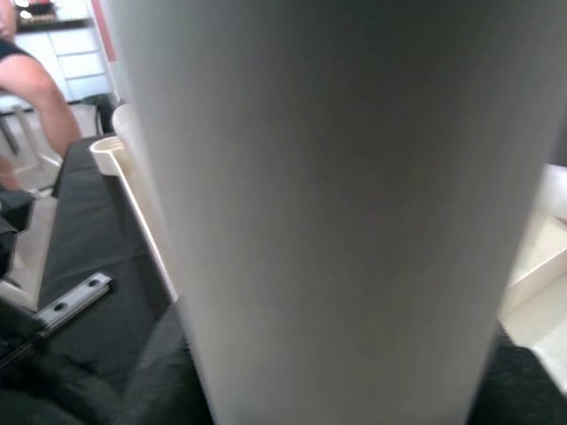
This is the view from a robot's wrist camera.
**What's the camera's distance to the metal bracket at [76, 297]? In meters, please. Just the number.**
0.267

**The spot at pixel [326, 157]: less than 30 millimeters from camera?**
Nope

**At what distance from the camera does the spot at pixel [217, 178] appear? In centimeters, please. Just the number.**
4.6

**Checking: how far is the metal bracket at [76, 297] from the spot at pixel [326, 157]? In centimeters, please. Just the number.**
28.5

